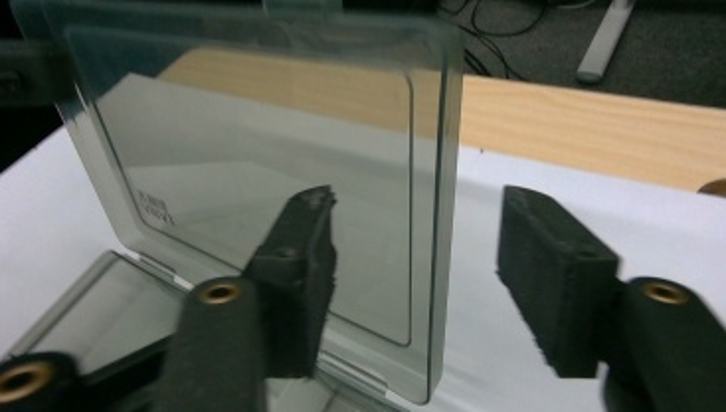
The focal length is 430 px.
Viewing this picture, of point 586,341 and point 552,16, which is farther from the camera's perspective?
point 552,16

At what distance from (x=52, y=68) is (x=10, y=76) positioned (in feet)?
0.05

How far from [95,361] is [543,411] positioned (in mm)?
201

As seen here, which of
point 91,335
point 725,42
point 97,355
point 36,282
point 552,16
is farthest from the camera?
point 552,16

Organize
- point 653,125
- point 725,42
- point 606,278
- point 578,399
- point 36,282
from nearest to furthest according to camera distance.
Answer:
point 606,278 → point 578,399 → point 653,125 → point 36,282 → point 725,42

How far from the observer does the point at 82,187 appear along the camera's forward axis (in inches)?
14.22

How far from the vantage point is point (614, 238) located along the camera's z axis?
0.22 m

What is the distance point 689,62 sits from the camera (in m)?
1.14

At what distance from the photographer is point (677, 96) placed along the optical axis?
107.7 cm

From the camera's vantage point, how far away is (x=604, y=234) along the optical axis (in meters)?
0.22

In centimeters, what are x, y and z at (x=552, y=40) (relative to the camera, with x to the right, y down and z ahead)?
(61.0, -53.0, 133.5)

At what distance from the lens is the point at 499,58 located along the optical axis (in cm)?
134.7

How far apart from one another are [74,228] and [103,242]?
38 mm

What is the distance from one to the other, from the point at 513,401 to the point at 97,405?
16.8 centimetres

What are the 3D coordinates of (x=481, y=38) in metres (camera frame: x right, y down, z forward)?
(0.406, -0.572, 1.434)

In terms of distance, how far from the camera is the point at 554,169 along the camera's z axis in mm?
252

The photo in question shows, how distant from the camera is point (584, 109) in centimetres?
30.4

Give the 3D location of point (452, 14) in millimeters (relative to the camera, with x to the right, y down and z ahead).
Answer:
(332, -711, 1563)

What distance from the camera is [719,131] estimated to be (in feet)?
0.86

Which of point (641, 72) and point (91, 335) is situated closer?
point (91, 335)

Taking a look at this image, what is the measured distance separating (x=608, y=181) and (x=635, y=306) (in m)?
0.20

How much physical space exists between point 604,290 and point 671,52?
1.46 metres
